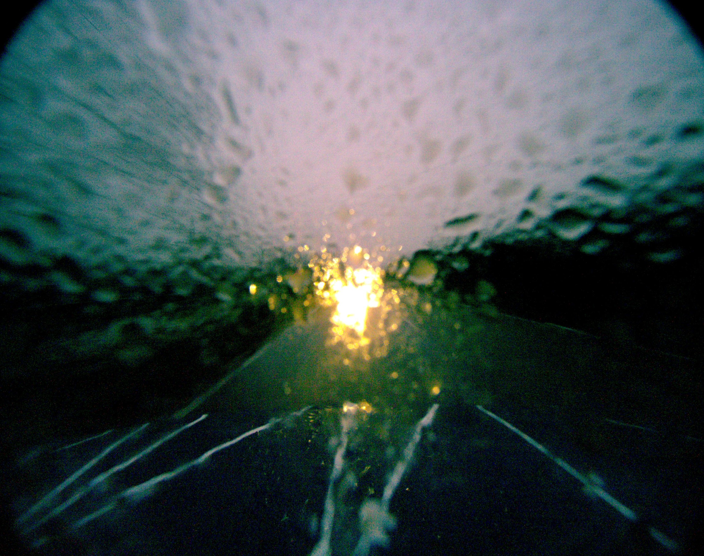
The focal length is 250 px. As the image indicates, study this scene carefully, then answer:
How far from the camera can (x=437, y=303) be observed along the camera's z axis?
15.1 metres

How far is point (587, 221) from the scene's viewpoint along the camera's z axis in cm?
1200

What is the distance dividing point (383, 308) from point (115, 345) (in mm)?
15682

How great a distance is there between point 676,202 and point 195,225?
20229 millimetres

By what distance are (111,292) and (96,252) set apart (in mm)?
14806

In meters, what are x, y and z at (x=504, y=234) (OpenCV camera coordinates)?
(11.75, -3.56, 19.22)

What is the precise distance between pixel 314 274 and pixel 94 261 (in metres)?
37.0

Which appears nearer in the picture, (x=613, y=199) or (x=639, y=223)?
(x=639, y=223)

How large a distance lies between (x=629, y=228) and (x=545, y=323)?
6290 mm

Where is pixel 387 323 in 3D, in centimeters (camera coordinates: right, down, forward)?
(122, 154, 891)

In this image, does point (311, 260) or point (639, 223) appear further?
point (311, 260)

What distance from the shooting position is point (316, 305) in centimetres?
1569

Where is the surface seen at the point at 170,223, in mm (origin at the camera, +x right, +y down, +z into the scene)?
(-9596, -2999, 12981)

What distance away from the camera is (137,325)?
2049cm

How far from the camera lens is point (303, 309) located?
13428 millimetres

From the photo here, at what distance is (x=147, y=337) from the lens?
16.4 m

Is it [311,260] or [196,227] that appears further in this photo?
[311,260]

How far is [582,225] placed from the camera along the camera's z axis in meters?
13.5

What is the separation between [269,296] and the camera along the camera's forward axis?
21.3m

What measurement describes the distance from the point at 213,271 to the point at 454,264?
22813 mm

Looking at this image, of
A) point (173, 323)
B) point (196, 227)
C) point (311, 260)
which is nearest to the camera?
point (196, 227)

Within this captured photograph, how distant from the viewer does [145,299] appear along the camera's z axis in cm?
2490

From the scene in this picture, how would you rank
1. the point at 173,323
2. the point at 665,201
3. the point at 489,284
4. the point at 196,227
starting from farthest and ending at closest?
1. the point at 173,323
2. the point at 489,284
3. the point at 196,227
4. the point at 665,201
